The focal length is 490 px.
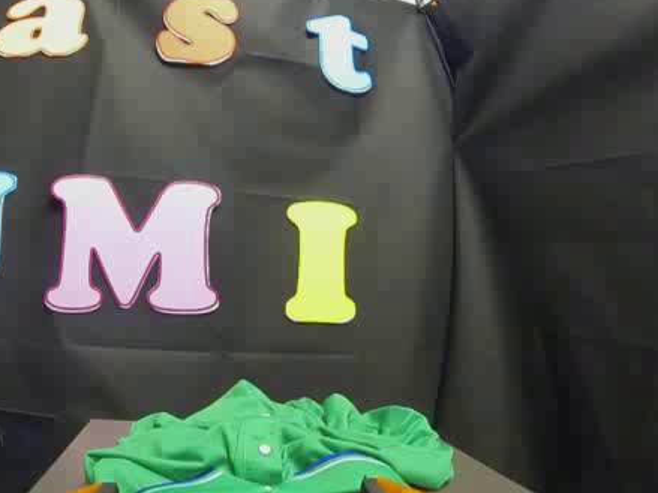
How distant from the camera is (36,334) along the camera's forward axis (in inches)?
32.78

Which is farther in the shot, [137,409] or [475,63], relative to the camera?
[475,63]

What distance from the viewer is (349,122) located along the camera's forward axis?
118.9 centimetres

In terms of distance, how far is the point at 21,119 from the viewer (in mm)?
887

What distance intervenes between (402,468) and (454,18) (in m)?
1.318

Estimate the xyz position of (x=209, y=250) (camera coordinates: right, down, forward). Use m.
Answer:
(-0.250, 0.009, 1.011)

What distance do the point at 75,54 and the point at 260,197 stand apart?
0.593m

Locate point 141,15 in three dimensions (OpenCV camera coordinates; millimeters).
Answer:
(-435, -678, 1041)

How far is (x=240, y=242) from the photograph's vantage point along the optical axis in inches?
41.05

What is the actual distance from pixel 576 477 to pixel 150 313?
957 mm

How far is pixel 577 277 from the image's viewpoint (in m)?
0.895

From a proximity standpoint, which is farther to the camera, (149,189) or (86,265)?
(149,189)

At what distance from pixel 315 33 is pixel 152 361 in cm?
102.1

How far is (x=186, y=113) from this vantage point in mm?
1044

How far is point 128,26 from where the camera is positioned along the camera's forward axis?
102.3cm

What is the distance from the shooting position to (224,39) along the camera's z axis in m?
1.111

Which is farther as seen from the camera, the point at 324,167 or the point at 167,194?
the point at 324,167

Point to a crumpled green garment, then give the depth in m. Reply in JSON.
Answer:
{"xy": [270, 463], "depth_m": 0.314}
